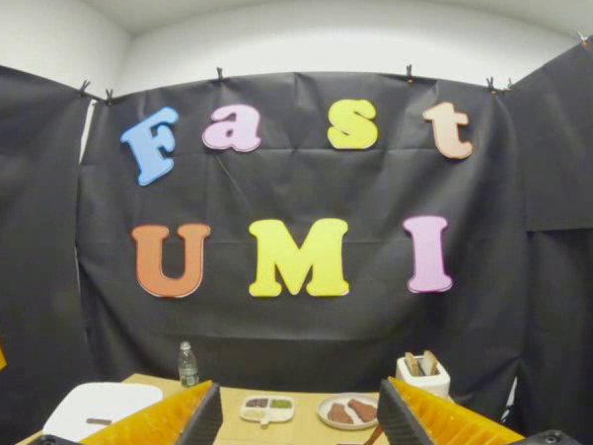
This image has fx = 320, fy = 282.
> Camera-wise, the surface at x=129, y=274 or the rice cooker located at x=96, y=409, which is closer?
Should be the rice cooker located at x=96, y=409.
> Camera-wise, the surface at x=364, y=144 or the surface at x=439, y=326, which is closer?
Should be the surface at x=439, y=326.
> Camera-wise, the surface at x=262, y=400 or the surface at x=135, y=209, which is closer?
Should be the surface at x=262, y=400.
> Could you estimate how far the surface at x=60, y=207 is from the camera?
1.119 meters or so.
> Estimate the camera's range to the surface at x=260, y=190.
That's 1.227 meters.
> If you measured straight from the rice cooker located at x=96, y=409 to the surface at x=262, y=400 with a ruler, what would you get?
Straight line: 0.529 meters.
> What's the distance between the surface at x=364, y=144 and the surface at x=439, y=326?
~0.868 meters
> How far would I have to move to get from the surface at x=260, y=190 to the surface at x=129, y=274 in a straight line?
They're about 0.651 meters apart.
